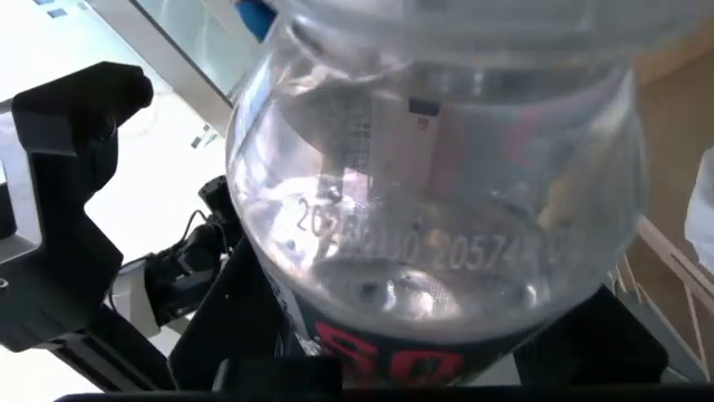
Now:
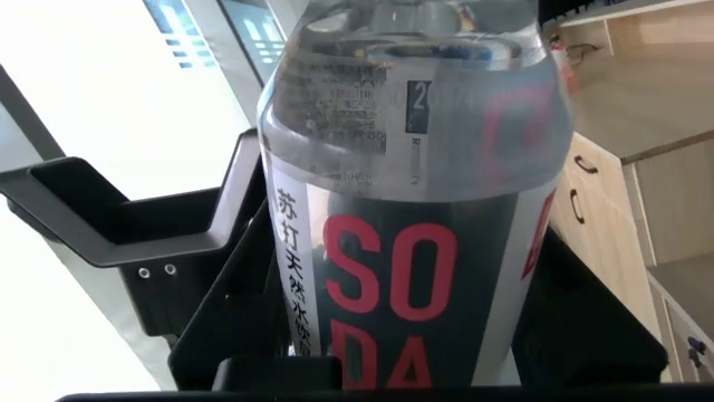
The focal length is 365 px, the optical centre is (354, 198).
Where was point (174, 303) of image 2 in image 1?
[24, 313]
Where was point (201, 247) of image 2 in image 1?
[13, 253]
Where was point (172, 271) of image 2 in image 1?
[2, 284]
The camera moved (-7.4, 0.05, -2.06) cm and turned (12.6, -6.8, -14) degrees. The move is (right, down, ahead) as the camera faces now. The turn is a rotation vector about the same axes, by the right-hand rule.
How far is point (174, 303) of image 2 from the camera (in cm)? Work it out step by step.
Match in image 1: (24, 313)
Lens distortion: small
With the camera's turn undone = (24, 313) rotated by (-12.6, 6.8, 14) degrees = (50, 312)
Parallax in x = 50 - 174 = -124 px
Pixels from centre = 50 - 354 = -304 px
Depth = (focal length * move right - pixels from centre * move ahead) / parallax = (365 * (-7.4) - (-304) * (-2.06)) / (-124) = (-2701 - 626.24) / (-124) = -3327.24 / (-124) = 26.8 cm
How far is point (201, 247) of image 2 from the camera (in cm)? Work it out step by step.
Match in image 1: (13, 253)
Lens distortion: small
With the camera's turn undone = (13, 253) rotated by (-12.6, 6.8, 14) degrees = (65, 253)
Parallax in x = 65 - 201 = -136 px
Pixels from centre = 65 - 354 = -289 px
Depth = (focal length * move right - pixels from centre * move ahead) / parallax = (365 * (-7.4) - (-289) * (-2.06)) / (-136) = (-2701 - 595.34) / (-136) = -3296.34 / (-136) = 24.2 cm
